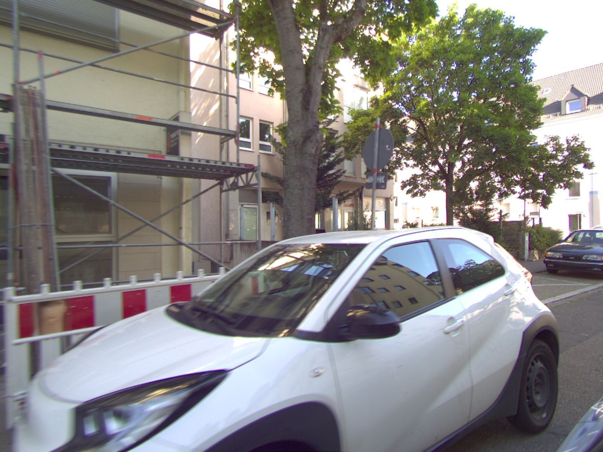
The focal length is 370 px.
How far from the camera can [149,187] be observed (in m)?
6.79

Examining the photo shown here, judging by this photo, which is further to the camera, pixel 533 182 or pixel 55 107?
pixel 533 182

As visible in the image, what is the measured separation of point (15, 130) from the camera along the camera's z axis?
407 centimetres

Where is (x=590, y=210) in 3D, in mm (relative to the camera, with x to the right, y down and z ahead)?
(25280, -1316, 32612)

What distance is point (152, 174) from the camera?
6.79 metres

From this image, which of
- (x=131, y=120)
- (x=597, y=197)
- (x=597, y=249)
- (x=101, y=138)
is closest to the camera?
(x=131, y=120)

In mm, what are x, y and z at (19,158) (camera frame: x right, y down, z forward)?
(-3051, -702, 4055)

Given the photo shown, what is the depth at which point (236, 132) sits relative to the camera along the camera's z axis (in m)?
6.53

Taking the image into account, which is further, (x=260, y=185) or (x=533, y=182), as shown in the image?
(x=533, y=182)

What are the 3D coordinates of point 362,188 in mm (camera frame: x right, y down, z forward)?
(3581, -2139, 21918)

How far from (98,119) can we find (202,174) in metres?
1.89

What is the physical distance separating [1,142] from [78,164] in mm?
1337

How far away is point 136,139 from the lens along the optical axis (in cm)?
667

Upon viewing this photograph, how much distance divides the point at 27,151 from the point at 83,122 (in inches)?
92.1

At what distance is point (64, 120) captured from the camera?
236 inches

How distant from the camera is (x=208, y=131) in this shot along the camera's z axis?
6419mm

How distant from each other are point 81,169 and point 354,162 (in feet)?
51.5

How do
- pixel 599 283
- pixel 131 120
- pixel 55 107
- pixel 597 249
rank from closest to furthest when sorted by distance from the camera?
pixel 55 107 → pixel 131 120 → pixel 599 283 → pixel 597 249

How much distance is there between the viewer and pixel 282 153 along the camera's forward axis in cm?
1784

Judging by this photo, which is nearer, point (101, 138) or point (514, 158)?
point (101, 138)

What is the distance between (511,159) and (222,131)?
11.8 meters

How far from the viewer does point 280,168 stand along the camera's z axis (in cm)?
1802

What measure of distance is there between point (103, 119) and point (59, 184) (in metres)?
1.26
